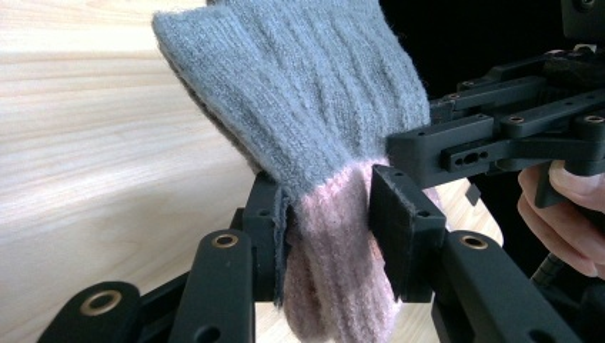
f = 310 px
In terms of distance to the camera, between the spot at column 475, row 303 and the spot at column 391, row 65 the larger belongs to the spot at column 391, row 65.
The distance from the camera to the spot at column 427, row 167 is 124 mm.
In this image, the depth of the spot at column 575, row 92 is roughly 143 mm.
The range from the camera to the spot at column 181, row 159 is 224 mm.
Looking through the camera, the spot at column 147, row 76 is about 238 mm away.
